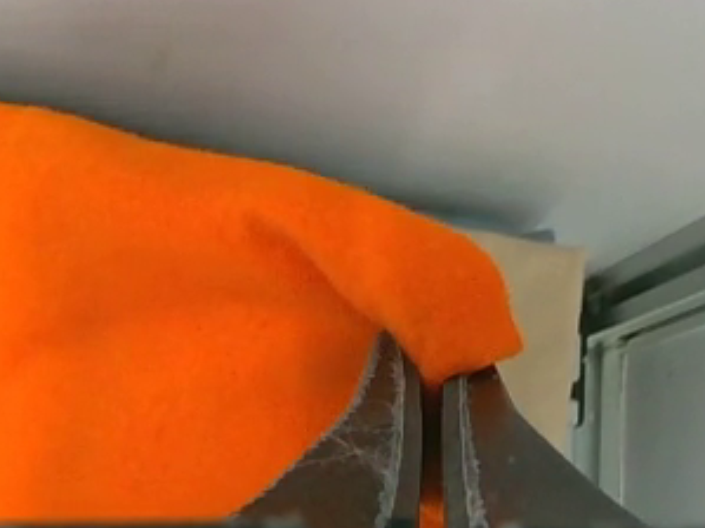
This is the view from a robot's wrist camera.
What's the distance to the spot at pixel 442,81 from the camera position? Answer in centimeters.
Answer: 26.6cm
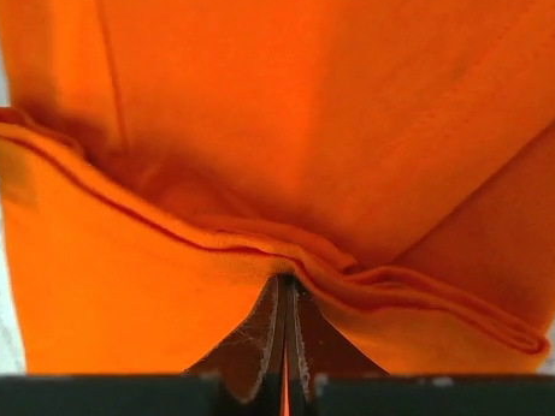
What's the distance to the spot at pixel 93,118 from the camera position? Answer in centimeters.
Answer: 17.8cm
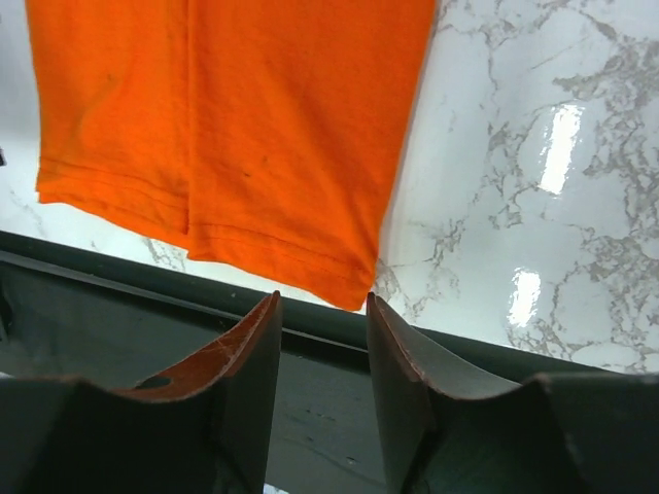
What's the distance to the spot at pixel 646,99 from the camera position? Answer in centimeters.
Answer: 13.3cm
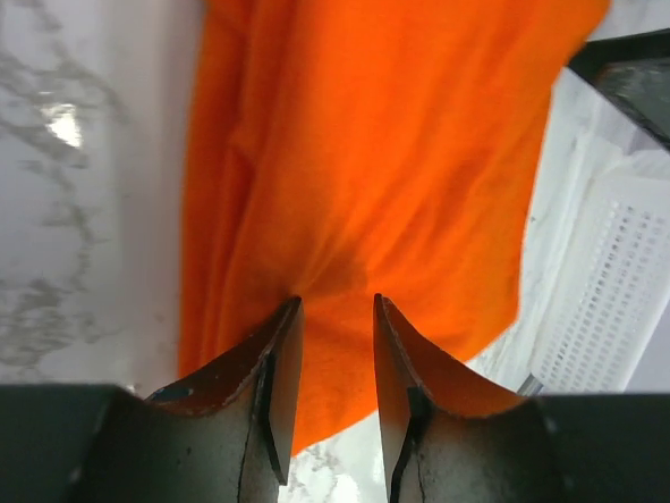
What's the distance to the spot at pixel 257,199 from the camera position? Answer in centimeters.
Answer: 12.0cm
